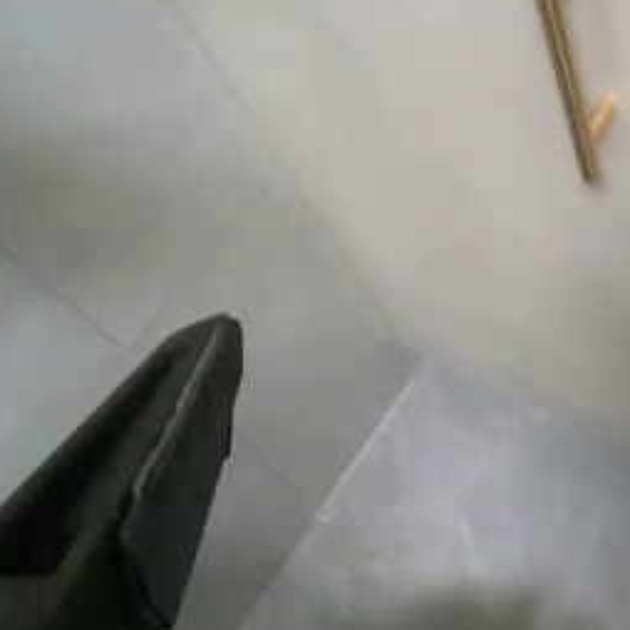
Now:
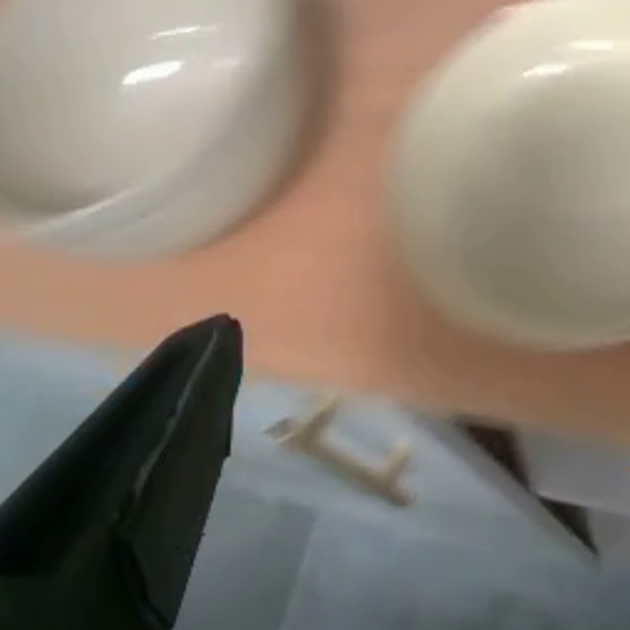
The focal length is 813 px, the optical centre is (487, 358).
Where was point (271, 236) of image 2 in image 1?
out of view
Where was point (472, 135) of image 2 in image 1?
out of view
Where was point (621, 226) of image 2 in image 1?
out of view
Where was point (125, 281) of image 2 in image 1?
out of view
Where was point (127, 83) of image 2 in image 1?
out of view
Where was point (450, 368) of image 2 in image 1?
out of view
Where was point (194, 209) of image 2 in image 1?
out of view
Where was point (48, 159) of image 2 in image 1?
out of view
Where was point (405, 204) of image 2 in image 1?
out of view
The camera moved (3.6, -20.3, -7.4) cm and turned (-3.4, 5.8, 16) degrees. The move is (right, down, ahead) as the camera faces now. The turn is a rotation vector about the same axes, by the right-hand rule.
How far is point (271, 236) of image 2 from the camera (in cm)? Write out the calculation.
Match in image 1: out of view, so can't triangulate
Estimated depth ≈ 37.2 cm
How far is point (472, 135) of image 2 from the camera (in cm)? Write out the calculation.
Match in image 1: out of view, so can't triangulate
Estimated depth ≈ 34.0 cm
